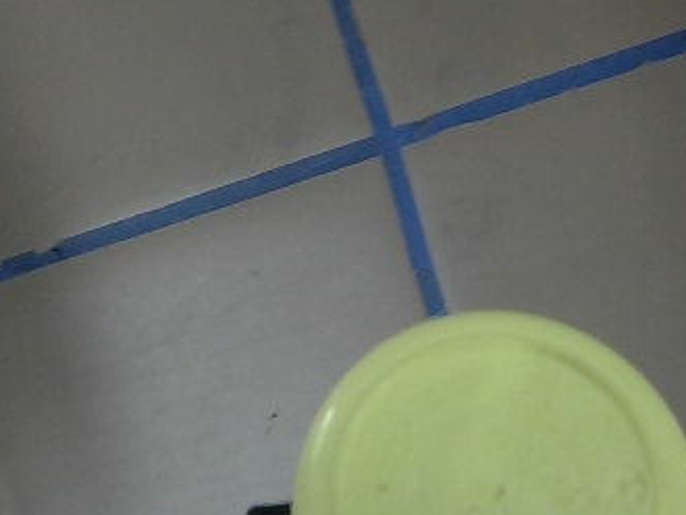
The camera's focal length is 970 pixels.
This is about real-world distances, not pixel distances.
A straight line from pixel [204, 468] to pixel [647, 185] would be 25.7 cm long.
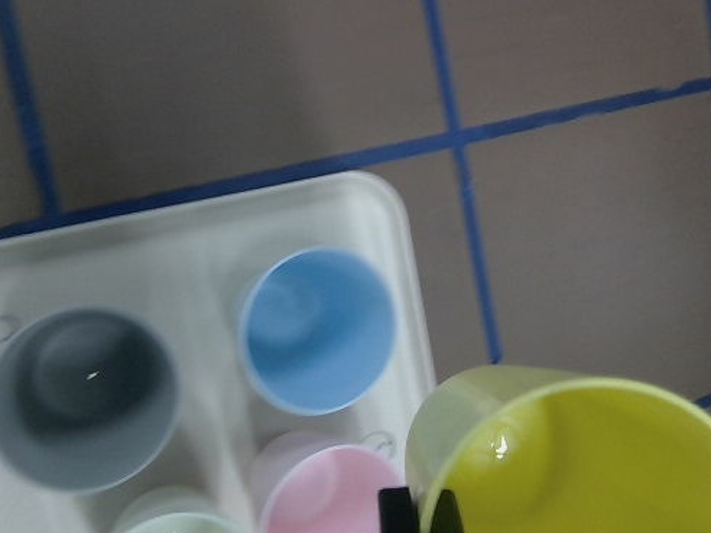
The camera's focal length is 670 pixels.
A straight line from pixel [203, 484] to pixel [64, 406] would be 8.8 cm long.
